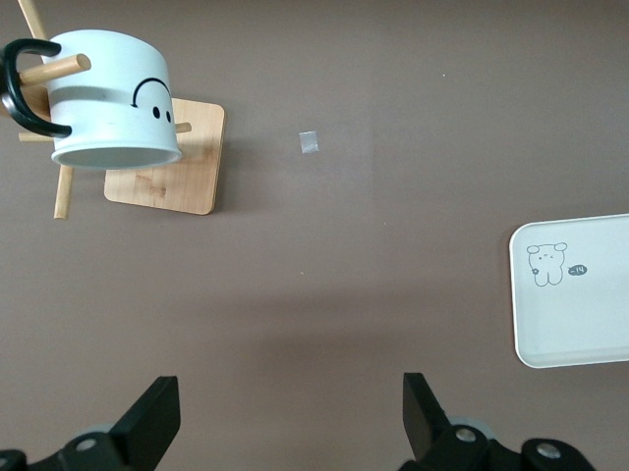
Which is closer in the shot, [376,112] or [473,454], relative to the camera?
[473,454]

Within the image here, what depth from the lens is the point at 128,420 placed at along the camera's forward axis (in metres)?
0.118

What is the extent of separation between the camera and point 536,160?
550mm

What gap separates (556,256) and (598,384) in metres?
0.206

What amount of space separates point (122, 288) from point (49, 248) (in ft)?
0.410

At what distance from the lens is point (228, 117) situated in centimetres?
55.2

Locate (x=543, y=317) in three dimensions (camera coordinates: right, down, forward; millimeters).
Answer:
(337, 116, 563)

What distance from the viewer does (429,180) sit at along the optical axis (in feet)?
1.816

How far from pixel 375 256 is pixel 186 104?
0.351m

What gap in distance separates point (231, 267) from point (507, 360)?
1.432 feet

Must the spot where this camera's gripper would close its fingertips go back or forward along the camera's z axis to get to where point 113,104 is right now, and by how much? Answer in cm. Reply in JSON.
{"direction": "forward", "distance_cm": 10.7}

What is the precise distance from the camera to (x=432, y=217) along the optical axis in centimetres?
55.7

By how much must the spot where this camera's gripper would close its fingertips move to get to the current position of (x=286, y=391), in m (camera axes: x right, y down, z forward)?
(-0.037, 0.167, 0.410)

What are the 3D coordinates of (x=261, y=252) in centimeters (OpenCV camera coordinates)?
(-8.2, 1.9, 56.3)

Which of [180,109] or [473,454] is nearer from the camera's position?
[473,454]

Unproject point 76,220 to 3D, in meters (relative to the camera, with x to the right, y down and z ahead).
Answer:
(-0.361, -0.029, 0.564)

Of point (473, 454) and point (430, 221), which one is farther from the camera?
point (430, 221)

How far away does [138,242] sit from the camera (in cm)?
56.5

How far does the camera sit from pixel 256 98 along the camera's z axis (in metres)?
0.549

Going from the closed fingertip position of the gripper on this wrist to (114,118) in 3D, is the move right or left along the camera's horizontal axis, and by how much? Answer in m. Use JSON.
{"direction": "left", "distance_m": 0.135}

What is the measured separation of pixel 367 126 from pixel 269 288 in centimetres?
27.8

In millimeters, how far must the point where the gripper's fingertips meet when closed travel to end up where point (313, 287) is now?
401

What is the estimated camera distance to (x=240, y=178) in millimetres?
557

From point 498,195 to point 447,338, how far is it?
0.733ft

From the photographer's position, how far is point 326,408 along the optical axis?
575 mm
